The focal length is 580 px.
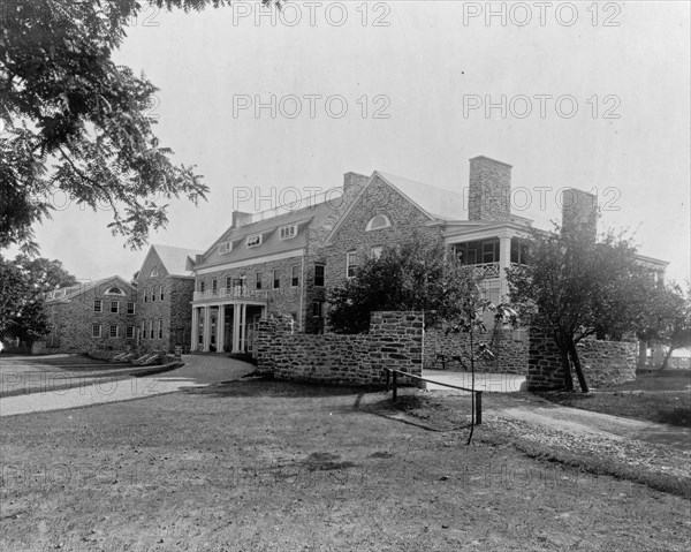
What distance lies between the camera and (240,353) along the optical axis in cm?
3603

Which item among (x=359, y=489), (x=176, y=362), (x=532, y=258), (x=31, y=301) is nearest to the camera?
(x=359, y=489)

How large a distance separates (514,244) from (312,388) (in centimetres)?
1539

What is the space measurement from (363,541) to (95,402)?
10.6m

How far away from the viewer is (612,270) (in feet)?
50.0

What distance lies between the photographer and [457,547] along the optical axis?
15.9ft

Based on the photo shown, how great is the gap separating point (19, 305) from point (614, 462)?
43.3 meters

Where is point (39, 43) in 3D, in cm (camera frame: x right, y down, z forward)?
(-234, -178, 447)

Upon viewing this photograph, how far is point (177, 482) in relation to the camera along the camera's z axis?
22.0ft

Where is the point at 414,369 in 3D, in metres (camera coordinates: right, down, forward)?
(1.74, 2.36, 14.76)

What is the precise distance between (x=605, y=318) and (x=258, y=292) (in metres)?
26.6

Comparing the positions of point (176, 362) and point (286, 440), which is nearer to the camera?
point (286, 440)

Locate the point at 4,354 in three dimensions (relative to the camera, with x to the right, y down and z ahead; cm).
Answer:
(-2712, 622, 4628)

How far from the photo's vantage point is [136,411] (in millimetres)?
11852

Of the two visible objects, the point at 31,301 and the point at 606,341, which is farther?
the point at 31,301

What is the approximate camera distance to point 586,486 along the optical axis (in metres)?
6.69

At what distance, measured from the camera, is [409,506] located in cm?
584

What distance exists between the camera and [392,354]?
49.3 feet

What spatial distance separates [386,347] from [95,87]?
440 inches

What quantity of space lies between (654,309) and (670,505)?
13693 mm

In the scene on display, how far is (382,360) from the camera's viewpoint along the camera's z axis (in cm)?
1517

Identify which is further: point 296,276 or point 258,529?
point 296,276

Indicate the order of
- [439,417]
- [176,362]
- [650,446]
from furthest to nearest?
1. [176,362]
2. [439,417]
3. [650,446]
